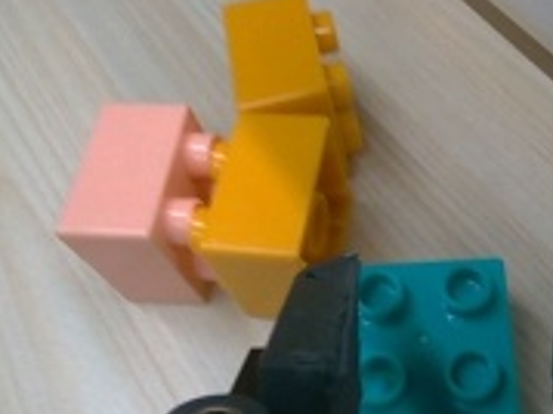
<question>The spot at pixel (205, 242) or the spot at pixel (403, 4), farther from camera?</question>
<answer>spot at pixel (403, 4)</answer>
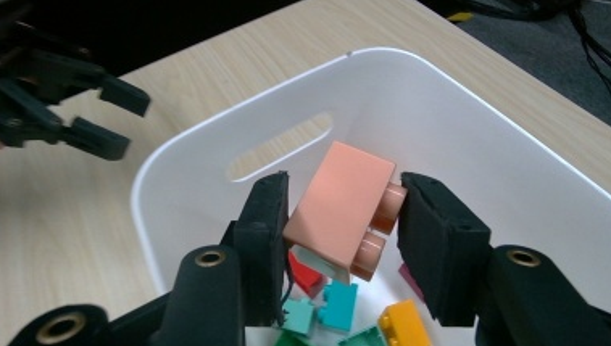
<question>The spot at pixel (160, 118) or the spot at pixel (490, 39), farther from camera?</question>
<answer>spot at pixel (490, 39)</answer>
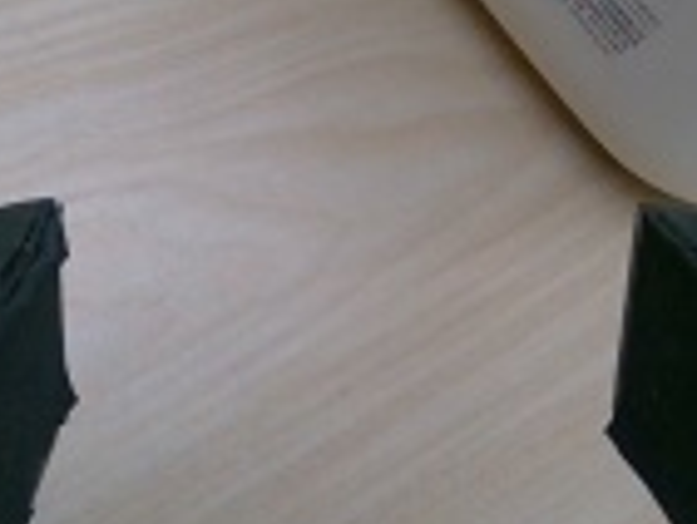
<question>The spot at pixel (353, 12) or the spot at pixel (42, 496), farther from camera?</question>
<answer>spot at pixel (353, 12)</answer>
